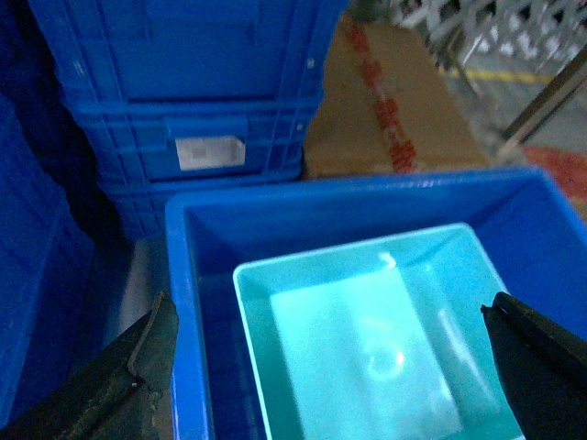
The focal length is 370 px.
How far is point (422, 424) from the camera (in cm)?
45.6
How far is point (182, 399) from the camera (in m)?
0.268
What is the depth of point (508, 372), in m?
0.091
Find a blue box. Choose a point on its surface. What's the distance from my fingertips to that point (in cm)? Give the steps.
Where the fingertips would meet: at (333, 312), depth ≈ 10.0 cm
Blue box: at (127, 50), depth ≈ 37.7 cm
Forward = object depth - fingertip depth = 37.7 - 10.0 = 27.7 cm
Right of the fingertips ≈ -18.6 cm
Down from the fingertips ≈ -20.4 cm
Total distance = sqrt(forward^2 + right^2 + down^2) = sqrt(27.7^2 + (-18.6)^2 + (-20.4)^2) = 39.1 cm
